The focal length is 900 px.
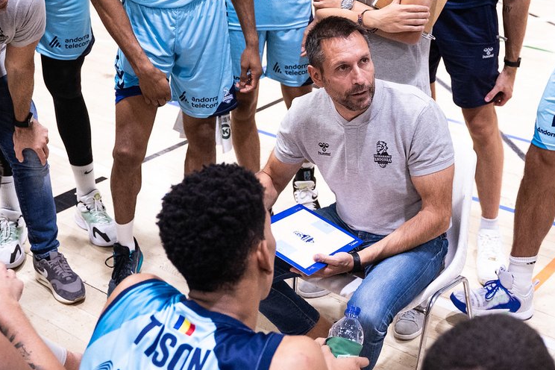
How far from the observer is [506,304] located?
4.11 metres

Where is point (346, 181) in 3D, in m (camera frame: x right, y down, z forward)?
(0.27, -0.01, 3.54)

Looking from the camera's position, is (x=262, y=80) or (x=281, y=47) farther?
(x=262, y=80)

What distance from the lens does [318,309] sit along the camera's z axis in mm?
4212

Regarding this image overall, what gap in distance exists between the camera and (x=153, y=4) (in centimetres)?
424

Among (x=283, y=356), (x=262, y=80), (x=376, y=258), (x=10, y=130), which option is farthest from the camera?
(x=262, y=80)

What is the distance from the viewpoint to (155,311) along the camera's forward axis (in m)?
2.14

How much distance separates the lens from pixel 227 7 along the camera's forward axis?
4699mm

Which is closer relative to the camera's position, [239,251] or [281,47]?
[239,251]

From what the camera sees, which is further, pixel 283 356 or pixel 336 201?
pixel 336 201

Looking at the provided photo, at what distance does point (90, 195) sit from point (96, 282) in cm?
55

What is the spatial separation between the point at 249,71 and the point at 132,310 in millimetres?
2621

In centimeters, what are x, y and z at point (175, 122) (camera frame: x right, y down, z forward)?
(-61, -38, 545)

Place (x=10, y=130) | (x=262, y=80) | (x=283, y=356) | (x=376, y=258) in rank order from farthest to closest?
(x=262, y=80), (x=10, y=130), (x=376, y=258), (x=283, y=356)

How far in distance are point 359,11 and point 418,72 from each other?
41 centimetres

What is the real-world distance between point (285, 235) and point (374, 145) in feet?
1.60

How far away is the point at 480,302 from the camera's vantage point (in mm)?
4211

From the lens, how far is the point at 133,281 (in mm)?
2309

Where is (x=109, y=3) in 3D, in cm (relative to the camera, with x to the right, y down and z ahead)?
(-76, -82, 407)

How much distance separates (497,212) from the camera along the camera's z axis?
458 cm

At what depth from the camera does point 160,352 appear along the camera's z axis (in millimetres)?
2052

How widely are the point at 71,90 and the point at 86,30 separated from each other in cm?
33

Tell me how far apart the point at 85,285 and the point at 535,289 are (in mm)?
2195
